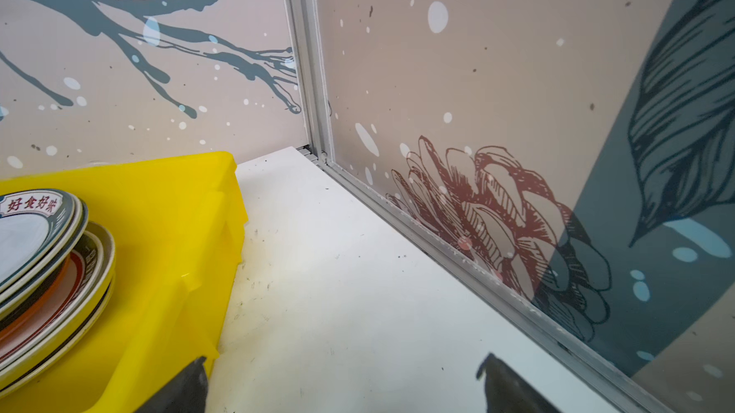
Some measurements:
How far away is the yellow plastic bin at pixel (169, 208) from the hand's fingertips, in cm? Reply in plain English.
Straight-line range from the fingertips to the yellow plastic bin: 30.5 cm.
Determine if the top plate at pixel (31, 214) is positioned left of the end effector. (Y/N)
Y
